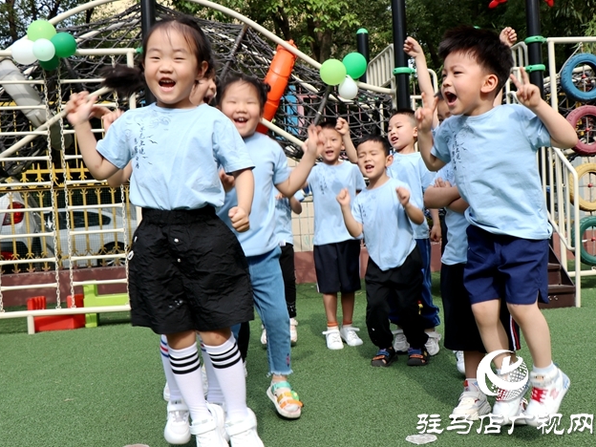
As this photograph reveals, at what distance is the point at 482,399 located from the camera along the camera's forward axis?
298cm

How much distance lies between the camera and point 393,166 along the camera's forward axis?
4780 mm

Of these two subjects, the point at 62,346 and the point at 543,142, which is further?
the point at 62,346

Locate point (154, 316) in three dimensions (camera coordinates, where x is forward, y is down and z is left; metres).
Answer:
(2.50, 0.35, 0.54)

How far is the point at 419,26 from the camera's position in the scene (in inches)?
675

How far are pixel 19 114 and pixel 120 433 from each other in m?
4.97

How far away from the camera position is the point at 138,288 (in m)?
2.56

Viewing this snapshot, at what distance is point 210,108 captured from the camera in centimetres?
263

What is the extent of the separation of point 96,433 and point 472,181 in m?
2.00

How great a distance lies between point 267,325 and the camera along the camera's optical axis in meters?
3.25

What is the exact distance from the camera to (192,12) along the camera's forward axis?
600 inches

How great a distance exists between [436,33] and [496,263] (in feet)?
51.5

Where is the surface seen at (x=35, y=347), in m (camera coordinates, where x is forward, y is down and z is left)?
(5.50, 1.01, 2.15)

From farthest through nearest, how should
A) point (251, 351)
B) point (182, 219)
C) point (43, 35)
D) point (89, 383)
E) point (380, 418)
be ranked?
point (43, 35), point (251, 351), point (89, 383), point (380, 418), point (182, 219)

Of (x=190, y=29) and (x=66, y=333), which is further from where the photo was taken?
(x=66, y=333)

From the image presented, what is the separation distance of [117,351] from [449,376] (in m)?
2.55

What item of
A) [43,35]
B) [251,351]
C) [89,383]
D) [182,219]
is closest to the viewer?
[182,219]

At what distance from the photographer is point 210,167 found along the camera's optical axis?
255cm

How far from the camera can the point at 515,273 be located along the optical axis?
8.80ft

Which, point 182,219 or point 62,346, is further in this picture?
point 62,346

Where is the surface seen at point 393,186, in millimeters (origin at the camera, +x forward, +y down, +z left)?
(4222, -232, -605)

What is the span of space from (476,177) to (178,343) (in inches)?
53.8

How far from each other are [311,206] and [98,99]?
4.07m
